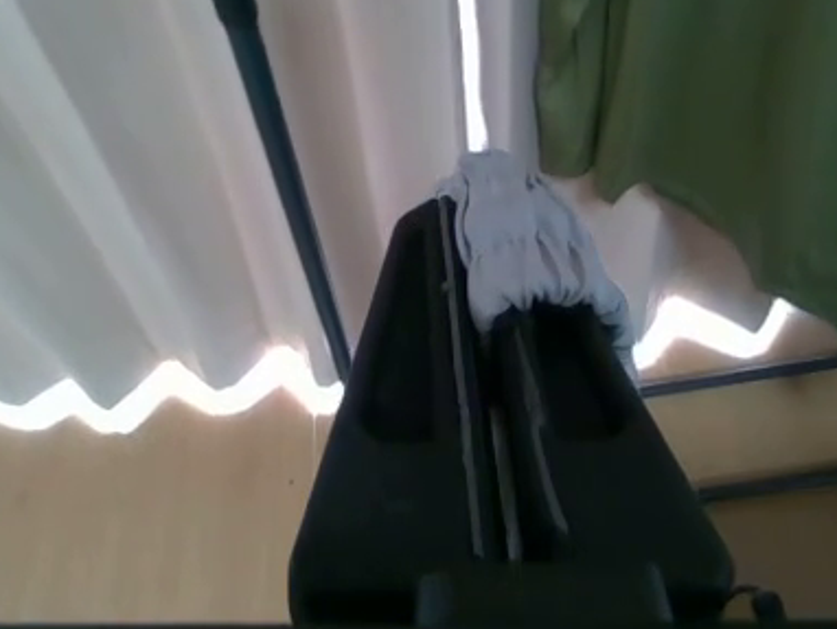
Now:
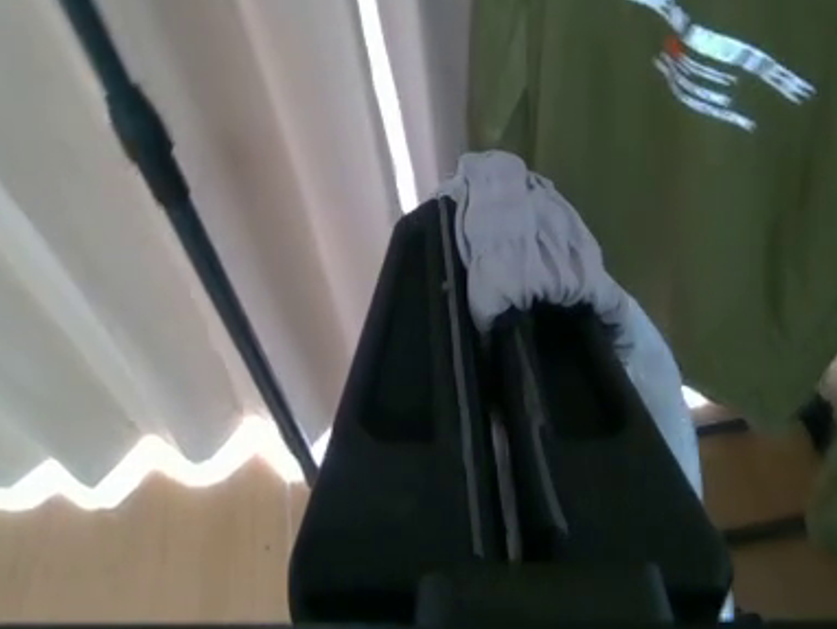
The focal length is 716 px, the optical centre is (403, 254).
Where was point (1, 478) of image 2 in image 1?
[14, 396]
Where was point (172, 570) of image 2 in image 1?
[191, 498]
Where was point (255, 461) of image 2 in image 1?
[280, 392]
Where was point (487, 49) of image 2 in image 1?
out of view
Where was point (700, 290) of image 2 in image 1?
[807, 173]
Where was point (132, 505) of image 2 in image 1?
[148, 431]
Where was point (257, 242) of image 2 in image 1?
[305, 133]
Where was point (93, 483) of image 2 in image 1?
[109, 405]
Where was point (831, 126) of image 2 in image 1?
out of view
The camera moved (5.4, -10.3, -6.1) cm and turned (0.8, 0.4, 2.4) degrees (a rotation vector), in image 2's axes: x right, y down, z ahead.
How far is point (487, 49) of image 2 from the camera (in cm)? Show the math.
In image 1: out of view, so can't triangulate
Depth ≈ 65.2 cm
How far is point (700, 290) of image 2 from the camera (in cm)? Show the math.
In image 1: (807, 173)
Lens distortion: small
Corrected for the turn = (807, 173) rotated by (-0.8, -0.4, -2.4) degrees = (796, 167)
Shift in y = 167 − 290 = -123 px
Pixels from centre = 167 − 254 = -87 px
Depth = (focal length × move down − pixels from centre × move ahead) ÷ shift = (716 × (-10.3) − (-87) × (-6.1)) ÷ (-123) = (-7374.8 − 530.7) ÷ (-123) = -7905.5 ÷ (-123) = 64.3 cm
